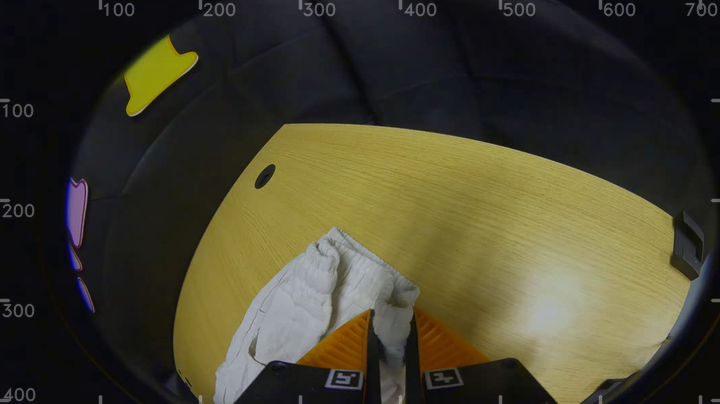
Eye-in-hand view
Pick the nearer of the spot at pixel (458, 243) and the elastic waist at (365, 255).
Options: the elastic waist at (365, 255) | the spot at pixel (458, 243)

the spot at pixel (458, 243)

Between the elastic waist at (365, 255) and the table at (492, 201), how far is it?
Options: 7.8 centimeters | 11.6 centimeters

11.6 centimeters

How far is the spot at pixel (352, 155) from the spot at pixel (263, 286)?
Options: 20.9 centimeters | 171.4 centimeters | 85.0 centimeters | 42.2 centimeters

20.9 centimeters

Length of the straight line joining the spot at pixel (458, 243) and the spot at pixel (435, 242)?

1.8 centimeters

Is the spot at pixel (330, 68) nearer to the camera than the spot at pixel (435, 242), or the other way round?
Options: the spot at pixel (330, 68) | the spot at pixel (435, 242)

the spot at pixel (435, 242)

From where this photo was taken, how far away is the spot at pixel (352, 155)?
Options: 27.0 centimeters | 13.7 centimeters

27.0 centimeters

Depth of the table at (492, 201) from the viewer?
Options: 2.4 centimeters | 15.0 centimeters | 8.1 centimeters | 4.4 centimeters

15.0 centimeters

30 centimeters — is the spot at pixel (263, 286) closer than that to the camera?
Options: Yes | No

Yes

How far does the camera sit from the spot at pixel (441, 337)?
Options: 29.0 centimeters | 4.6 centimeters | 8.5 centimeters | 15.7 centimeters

8.5 centimeters

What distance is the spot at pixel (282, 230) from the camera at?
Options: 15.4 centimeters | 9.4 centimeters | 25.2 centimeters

25.2 centimeters

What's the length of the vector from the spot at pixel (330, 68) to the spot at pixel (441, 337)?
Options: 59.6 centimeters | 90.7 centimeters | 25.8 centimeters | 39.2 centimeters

59.6 centimeters

